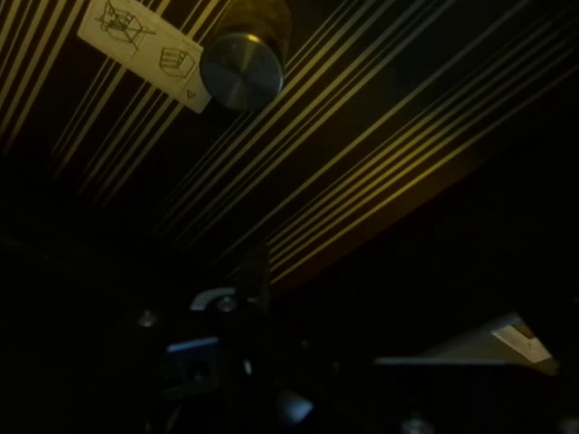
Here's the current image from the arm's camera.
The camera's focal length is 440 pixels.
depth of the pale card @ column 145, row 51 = 12.8 inches
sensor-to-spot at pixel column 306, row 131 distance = 14.2 inches
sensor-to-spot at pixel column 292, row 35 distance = 12.1 inches
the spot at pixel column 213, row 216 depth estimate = 17.1 inches
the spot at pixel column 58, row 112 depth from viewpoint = 14.5 inches
